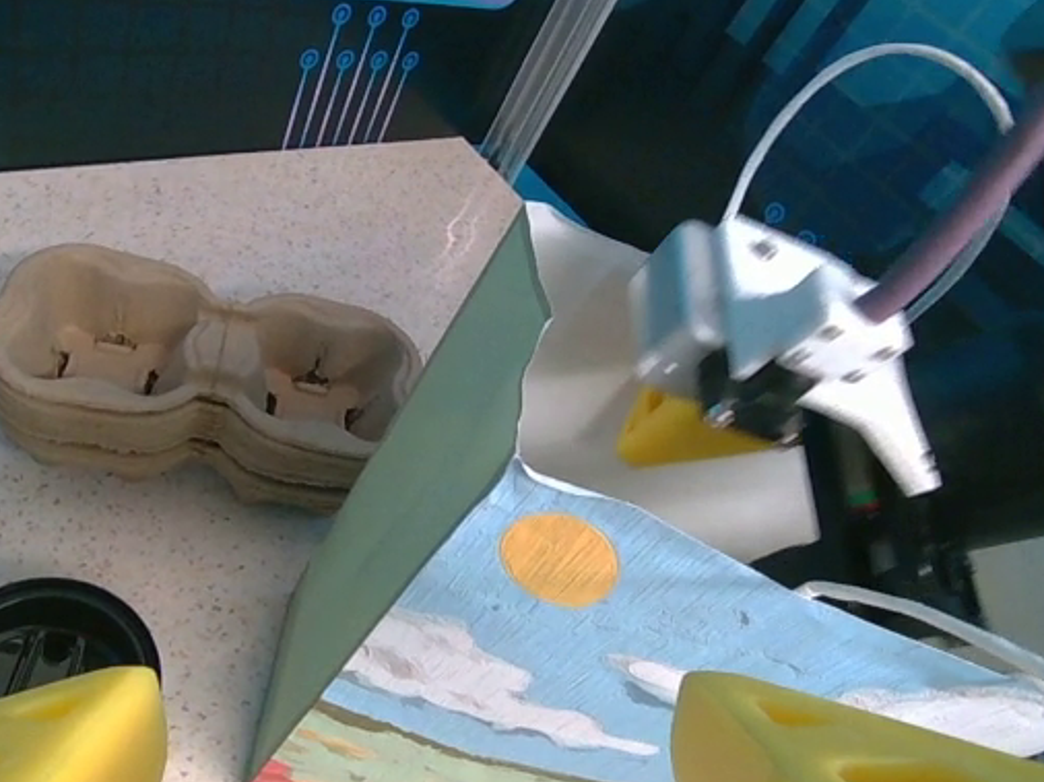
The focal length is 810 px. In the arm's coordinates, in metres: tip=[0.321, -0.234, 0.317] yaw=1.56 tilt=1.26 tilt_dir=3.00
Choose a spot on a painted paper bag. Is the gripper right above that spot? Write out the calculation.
Painted paper bag: at (572, 626)
Where the gripper would land: below the picture
Gap right in the picture: about 0.080 m
Gap up in the picture: about 0.071 m
Picture right, in the arm's axes = (cos(yaw), sin(yaw)) = (cos(1.56), sin(1.56)) = (0.011, 1.000)
Picture up, in the arm's axes = (-sin(yaw), cos(yaw)) = (-1.000, 0.011)
Move = gap right * picture right + gap up * picture up = 0.080 * (0.011, 1.000) + 0.071 * (-1.000, 0.011) = (-0.070, 0.081) m
Target = tip + move = (0.321, -0.234) + (-0.070, 0.081) = (0.251, -0.153) m
Distance to move = sqrt((-0.070)^2 + 0.081^2) = 0.107 m
Lined up (within 0.02 m)? 0.107 >= 0.02, so no
